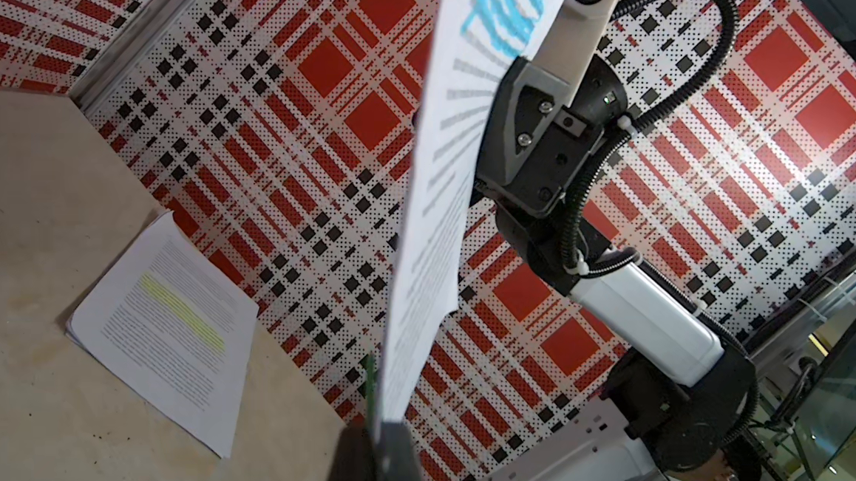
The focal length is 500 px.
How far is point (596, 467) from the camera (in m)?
0.477
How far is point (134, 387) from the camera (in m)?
0.505
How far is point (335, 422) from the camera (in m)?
0.765
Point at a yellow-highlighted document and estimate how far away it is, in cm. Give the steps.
Pixel: (162, 320)
Opposite edges: (111, 268), (243, 382)
Size in the image = sqrt((243 - 111)**2 + (382 - 268)**2) = 174 px
Actual size ~ 21.5 cm
Distance = focal length * actual size / size in the image = 500 * 21.5 / 174 = 61.8 cm
